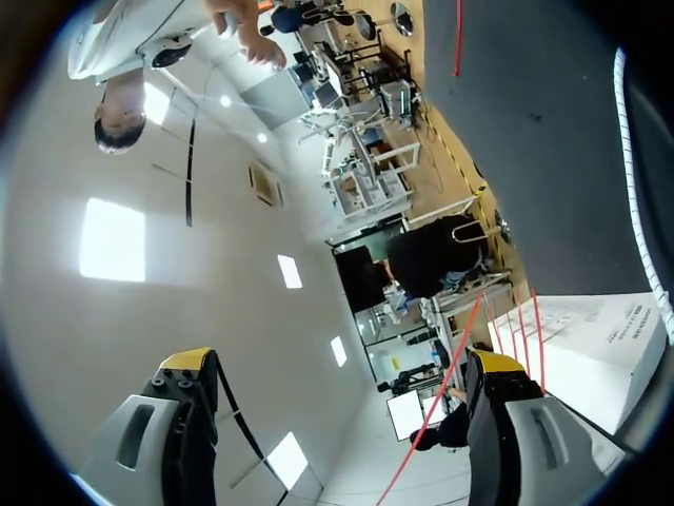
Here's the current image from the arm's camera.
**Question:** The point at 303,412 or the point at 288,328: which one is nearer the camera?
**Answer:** The point at 303,412

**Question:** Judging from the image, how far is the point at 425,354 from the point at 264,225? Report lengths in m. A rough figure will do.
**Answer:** ~4.7 m

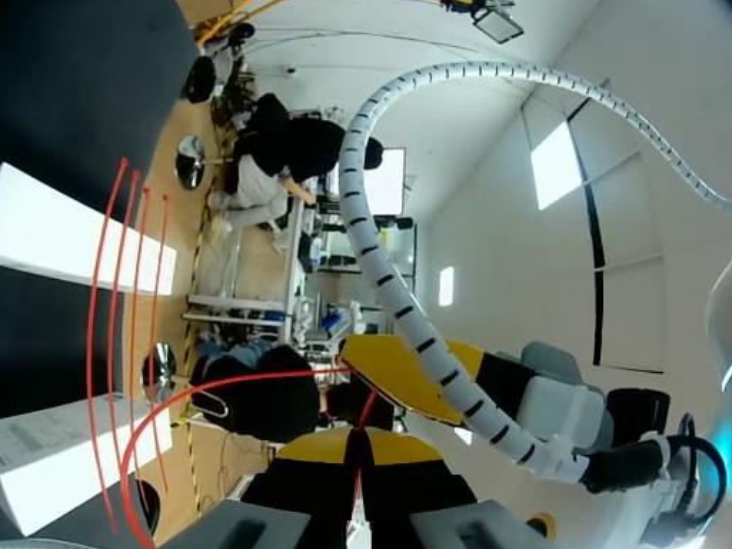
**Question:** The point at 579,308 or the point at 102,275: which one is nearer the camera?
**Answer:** The point at 102,275

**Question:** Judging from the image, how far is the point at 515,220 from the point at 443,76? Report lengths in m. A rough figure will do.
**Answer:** ~3.0 m

